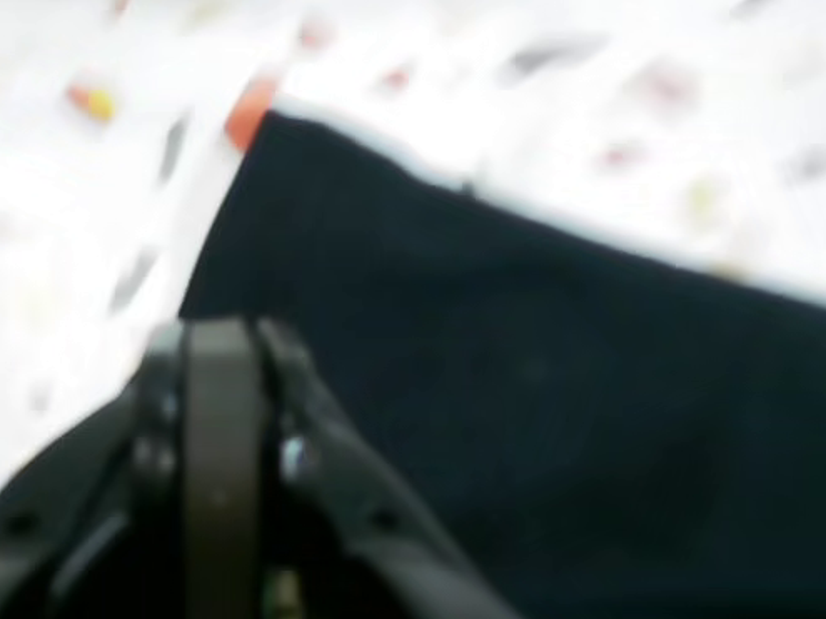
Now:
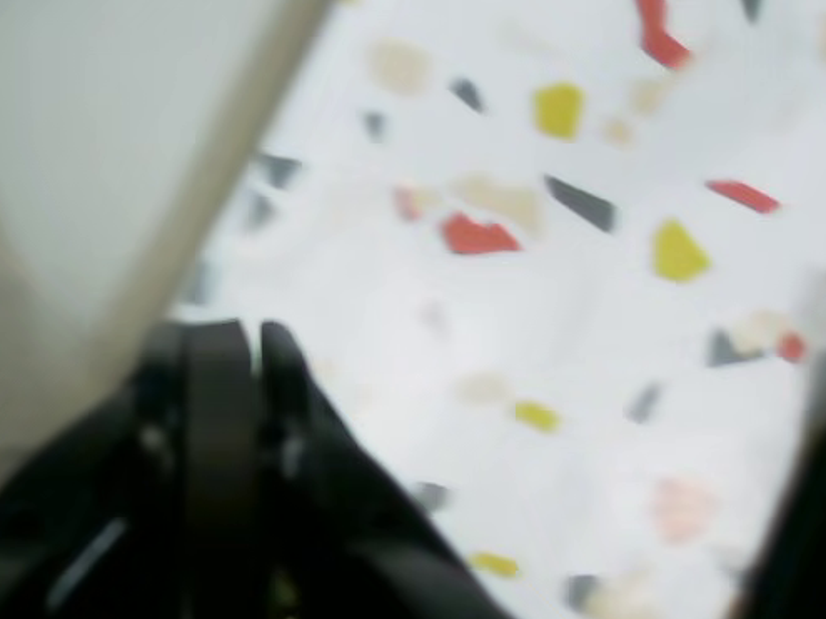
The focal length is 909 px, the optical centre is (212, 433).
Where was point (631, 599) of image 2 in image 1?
out of view
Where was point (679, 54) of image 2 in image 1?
out of view
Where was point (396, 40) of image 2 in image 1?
out of view
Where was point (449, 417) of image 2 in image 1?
out of view
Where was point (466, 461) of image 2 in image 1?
out of view
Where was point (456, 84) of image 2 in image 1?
out of view
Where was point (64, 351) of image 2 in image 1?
out of view
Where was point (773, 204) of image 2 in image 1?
out of view
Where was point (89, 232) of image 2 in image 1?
out of view
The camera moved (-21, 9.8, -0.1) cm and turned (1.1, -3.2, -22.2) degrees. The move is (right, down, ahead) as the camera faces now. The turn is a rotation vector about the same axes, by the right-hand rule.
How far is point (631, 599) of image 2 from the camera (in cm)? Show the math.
Match in image 1: out of view, so can't triangulate
Depth by eye ≈ 17.2 cm
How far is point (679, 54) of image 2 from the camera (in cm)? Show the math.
Match in image 1: out of view, so can't triangulate
Depth by eye ≈ 18.7 cm
